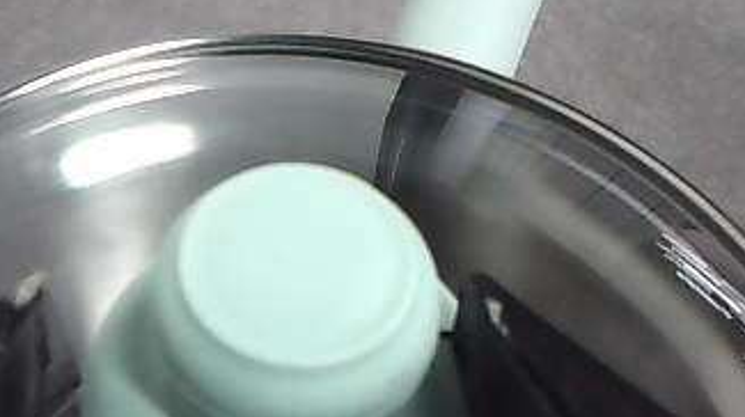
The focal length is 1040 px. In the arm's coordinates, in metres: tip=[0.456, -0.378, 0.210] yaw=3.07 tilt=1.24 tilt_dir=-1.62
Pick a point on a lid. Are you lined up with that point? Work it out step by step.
Lid: pixel (65, 177)
Going straight down, the gripper lands at: (261, 313)
Offset right in the image ≈ -0.036 m
Offset up in the image ≈ 0.052 m
Image right, in the arm's axes = (cos(yaw), sin(yaw)) = (cos(3.07), sin(3.07)) = (-0.997, 0.072)
Image up, in the arm's axes = (-sin(yaw), cos(yaw)) = (-0.072, -0.997)
Move = offset right · image right + offset up · image up = -0.036 · (-0.997, 0.072) + 0.052 · (-0.072, -0.997) = (0.032, -0.054) m
Target = tip + move = (0.456, -0.378) + (0.032, -0.054) = (0.488, -0.432) m
Distance to move = √(0.032² + (-0.054)²) = 0.063 m
Lined up (within 0.02 m)? 0.063 ≥ 0.02, so no
